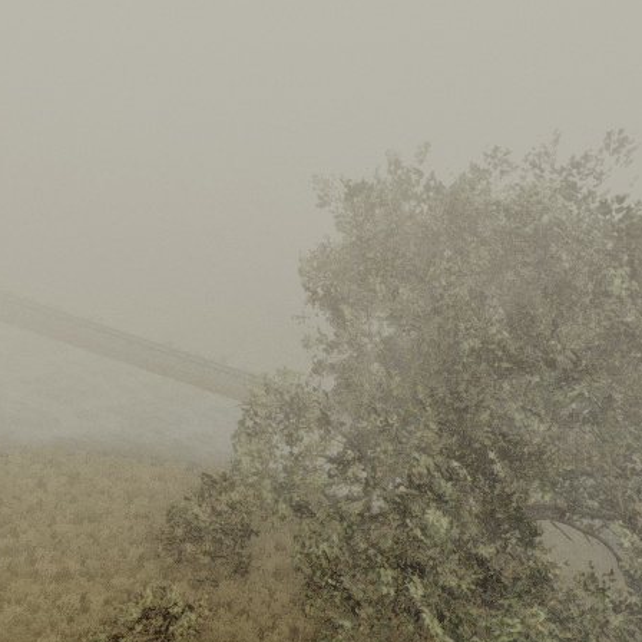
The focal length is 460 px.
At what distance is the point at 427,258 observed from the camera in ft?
46.1

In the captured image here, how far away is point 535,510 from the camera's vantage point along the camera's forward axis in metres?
15.5

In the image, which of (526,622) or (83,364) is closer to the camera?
(526,622)

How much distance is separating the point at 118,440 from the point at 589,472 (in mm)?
19509

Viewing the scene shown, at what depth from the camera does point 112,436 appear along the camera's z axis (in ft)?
72.7

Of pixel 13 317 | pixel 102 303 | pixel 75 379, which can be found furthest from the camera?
pixel 102 303

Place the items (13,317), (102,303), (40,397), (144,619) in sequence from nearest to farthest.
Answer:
(144,619) < (40,397) < (13,317) < (102,303)

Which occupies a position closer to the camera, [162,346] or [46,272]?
[162,346]

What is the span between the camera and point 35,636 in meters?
11.2

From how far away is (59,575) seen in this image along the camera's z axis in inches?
519

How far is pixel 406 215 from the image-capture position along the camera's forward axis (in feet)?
51.3

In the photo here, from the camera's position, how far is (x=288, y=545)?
17.5 m

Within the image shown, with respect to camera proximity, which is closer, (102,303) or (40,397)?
(40,397)

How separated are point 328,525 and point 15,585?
27.8 ft

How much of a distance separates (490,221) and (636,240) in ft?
15.6

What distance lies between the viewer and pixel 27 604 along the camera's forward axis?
1186cm

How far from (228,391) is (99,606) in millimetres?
21407

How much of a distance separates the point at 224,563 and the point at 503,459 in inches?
374

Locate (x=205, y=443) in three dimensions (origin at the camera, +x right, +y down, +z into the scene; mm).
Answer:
(-6320, 6676, 24854)
